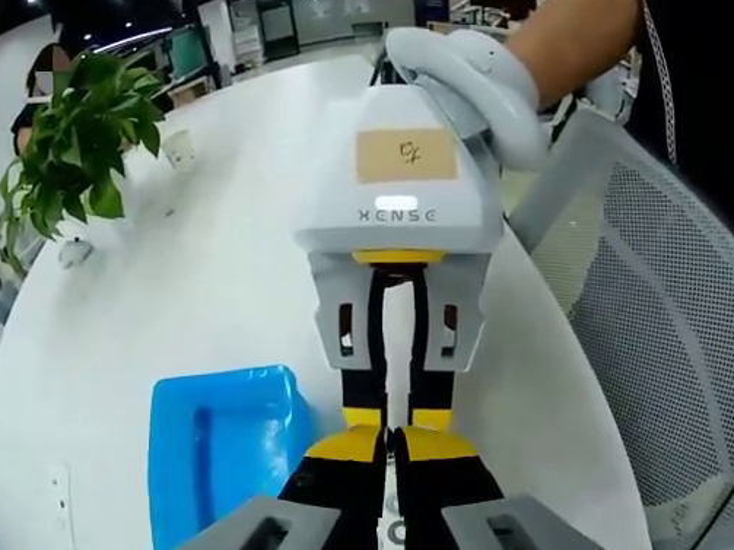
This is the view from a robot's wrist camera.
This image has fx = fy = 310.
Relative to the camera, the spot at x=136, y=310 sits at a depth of 31.4 cm.
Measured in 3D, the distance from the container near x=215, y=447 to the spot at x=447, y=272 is 22.3 cm.
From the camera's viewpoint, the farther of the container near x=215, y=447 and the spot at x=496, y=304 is the spot at x=496, y=304.
